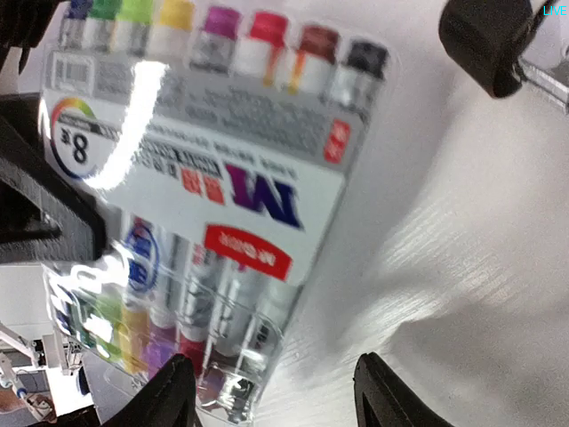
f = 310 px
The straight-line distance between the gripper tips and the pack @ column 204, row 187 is 6.5 cm.
